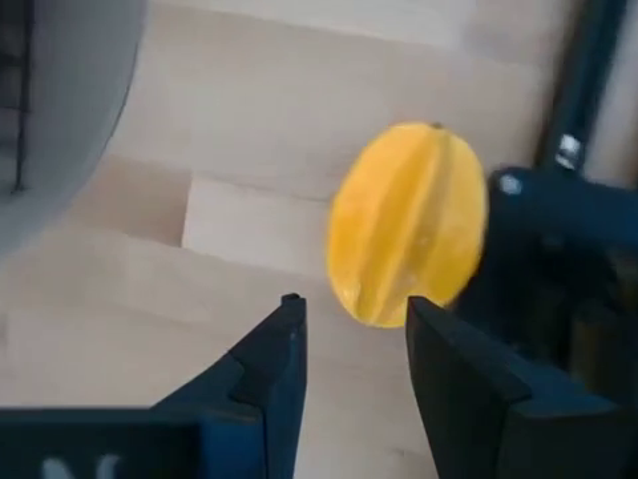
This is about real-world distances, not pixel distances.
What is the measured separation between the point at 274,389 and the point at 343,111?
0.206m

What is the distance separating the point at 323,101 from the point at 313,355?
150 millimetres

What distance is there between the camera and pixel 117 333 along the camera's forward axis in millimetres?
280

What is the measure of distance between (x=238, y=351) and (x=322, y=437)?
0.731 ft

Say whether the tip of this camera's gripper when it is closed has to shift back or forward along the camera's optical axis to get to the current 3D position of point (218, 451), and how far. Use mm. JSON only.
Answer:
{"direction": "back", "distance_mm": 72}

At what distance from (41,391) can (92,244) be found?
114 millimetres

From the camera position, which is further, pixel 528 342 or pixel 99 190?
pixel 99 190

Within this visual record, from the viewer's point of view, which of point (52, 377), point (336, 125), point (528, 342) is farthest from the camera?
point (52, 377)

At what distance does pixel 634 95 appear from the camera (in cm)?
22.0

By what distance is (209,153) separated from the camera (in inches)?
10.11

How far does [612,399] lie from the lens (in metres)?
0.111

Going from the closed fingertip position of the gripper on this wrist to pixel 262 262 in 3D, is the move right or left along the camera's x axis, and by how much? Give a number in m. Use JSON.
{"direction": "left", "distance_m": 0.044}

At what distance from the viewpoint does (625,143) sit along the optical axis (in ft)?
0.733

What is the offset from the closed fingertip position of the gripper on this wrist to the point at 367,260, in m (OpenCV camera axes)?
(0.014, -0.008, 0.095)

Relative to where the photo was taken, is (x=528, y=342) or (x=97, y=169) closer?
(x=528, y=342)

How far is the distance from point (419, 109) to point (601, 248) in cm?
11.3

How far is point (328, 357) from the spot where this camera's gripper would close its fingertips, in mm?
161

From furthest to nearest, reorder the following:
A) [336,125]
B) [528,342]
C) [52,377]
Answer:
[52,377], [336,125], [528,342]

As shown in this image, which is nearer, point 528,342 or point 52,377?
point 528,342

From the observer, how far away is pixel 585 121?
0.217 metres

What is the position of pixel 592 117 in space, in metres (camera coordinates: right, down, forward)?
(0.138, -0.061, 0.216)

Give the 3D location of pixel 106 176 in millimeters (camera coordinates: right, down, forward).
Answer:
(-133, -40, 267)

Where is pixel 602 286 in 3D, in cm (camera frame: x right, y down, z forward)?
(10.4, 1.7, 15.7)

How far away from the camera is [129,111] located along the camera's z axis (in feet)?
0.851

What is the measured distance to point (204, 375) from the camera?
2.52 inches

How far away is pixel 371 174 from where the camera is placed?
207 mm

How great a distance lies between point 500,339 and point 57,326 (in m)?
0.276
